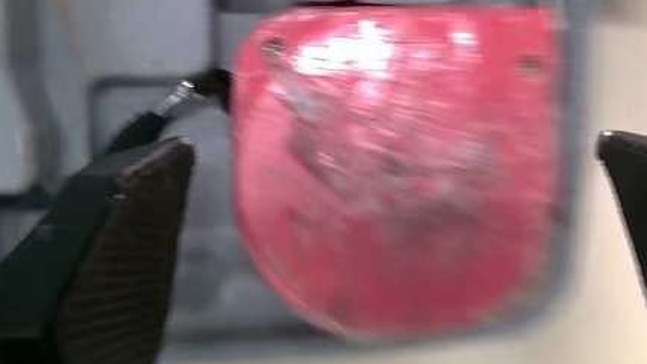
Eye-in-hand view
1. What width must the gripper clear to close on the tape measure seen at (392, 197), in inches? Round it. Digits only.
2
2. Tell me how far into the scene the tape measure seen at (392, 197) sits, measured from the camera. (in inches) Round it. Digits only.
4
